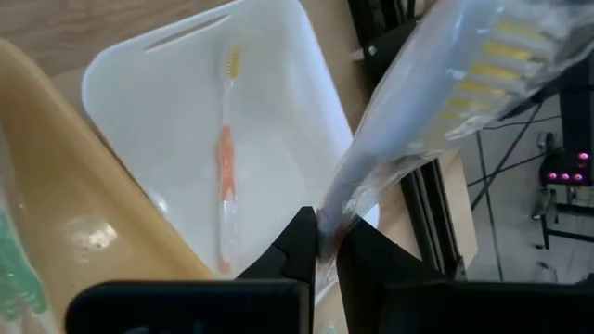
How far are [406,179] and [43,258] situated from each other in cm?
37.7

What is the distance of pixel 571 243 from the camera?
4.33 m

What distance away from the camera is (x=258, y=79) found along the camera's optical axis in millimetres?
262

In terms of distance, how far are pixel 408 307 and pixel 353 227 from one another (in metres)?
0.04

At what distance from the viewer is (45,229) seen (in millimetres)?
172

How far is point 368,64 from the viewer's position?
1.085 feet

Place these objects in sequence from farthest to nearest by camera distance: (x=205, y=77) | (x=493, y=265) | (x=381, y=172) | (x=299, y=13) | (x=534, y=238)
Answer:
(x=534, y=238)
(x=493, y=265)
(x=299, y=13)
(x=205, y=77)
(x=381, y=172)

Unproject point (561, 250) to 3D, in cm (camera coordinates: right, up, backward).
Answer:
(368.0, -113.7, -415.3)

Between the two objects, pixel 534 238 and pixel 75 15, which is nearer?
pixel 75 15

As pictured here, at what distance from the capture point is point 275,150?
0.28m

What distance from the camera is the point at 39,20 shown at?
17.1 cm

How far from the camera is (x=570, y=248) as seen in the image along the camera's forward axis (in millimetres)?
4322

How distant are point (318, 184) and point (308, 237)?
228mm

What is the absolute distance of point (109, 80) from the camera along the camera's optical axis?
192 millimetres

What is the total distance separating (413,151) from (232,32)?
8.40 inches

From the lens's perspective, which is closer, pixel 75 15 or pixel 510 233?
pixel 75 15

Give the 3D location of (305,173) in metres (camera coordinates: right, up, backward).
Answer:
(0.009, -0.005, -0.296)
